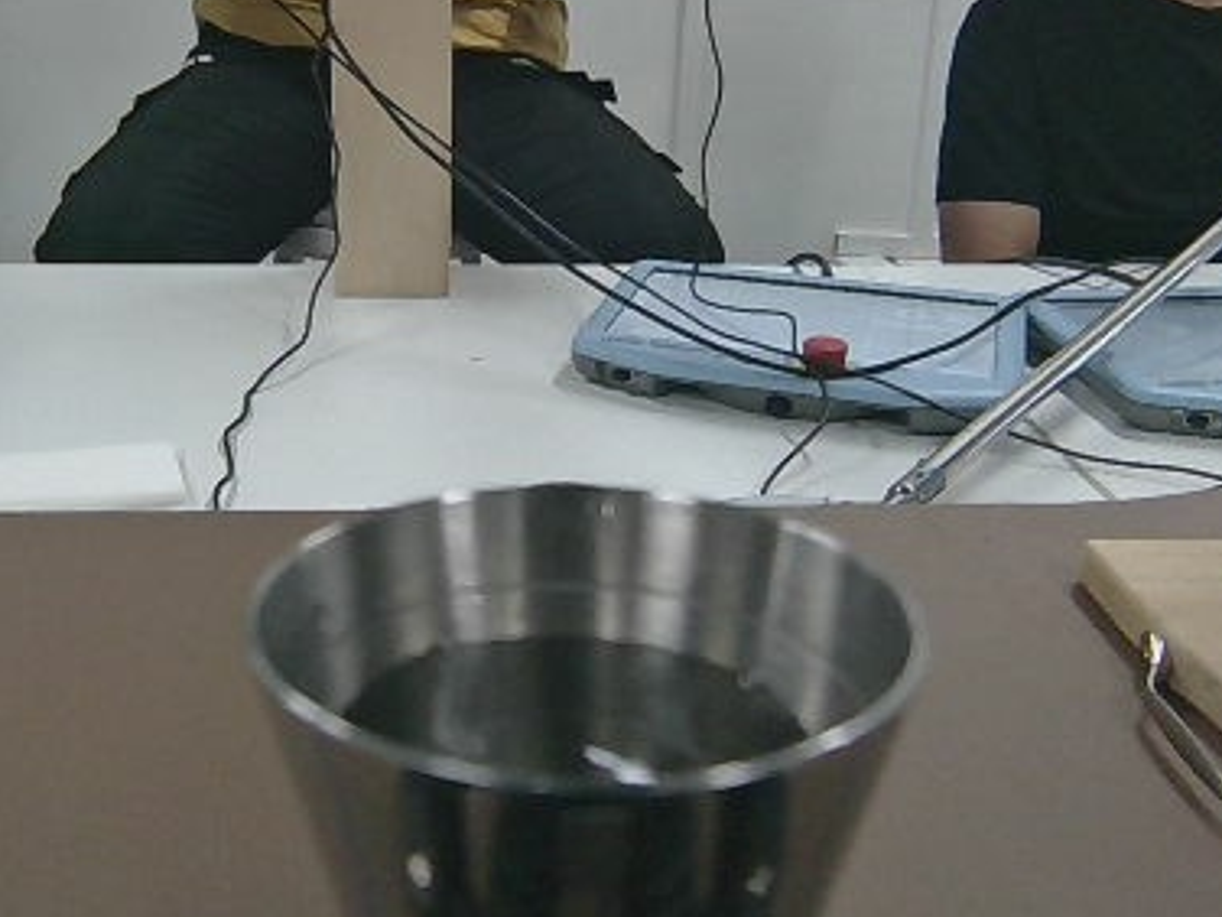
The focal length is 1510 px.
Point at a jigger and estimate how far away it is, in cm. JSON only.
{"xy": [586, 717], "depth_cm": 13.2}
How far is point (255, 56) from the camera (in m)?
1.581
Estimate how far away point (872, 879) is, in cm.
41.4
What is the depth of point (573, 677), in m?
0.132
